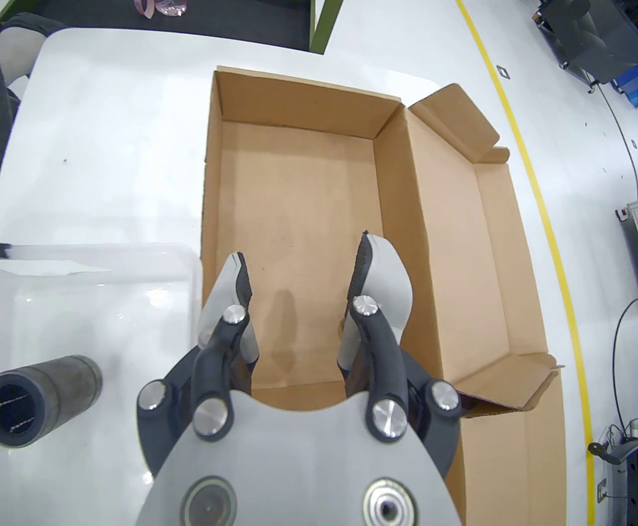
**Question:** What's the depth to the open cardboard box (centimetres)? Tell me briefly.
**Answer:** 29.4cm or so.

